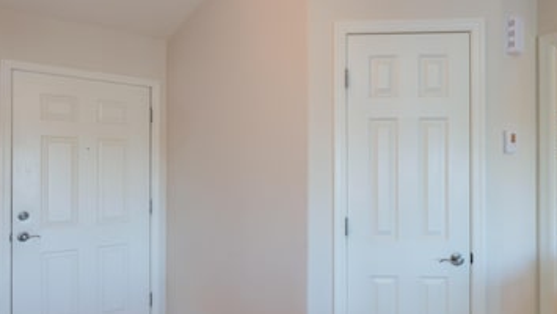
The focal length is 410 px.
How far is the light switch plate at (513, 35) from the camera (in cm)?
211.9
